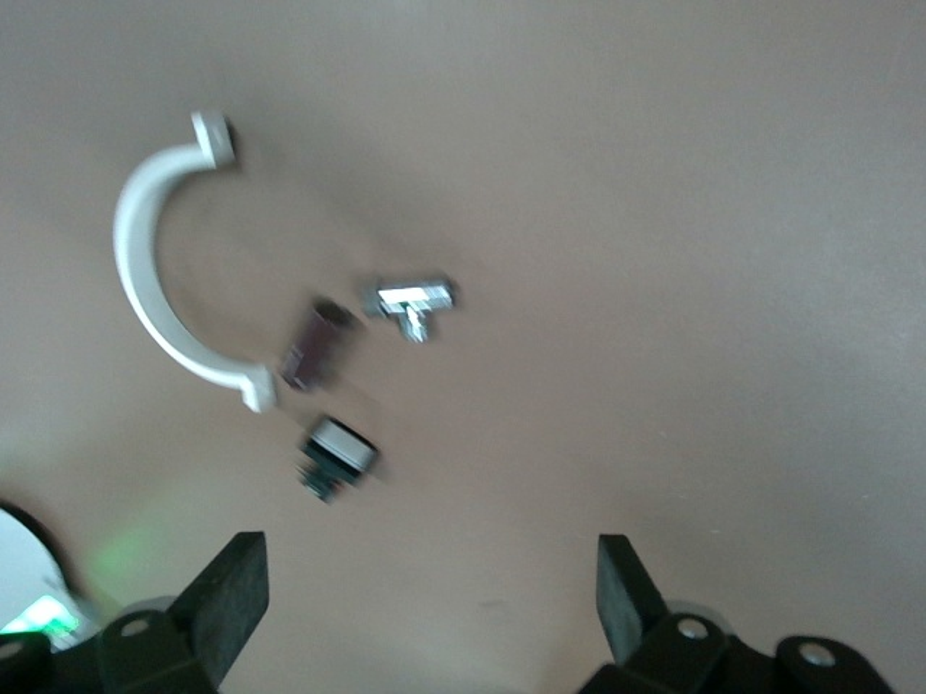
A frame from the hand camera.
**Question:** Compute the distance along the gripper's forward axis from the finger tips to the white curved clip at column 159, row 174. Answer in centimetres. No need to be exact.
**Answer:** 21 centimetres

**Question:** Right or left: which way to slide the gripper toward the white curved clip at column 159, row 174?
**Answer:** left

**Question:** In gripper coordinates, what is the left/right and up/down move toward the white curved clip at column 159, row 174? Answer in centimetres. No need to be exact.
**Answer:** left: 19 centimetres, then up: 16 centimetres

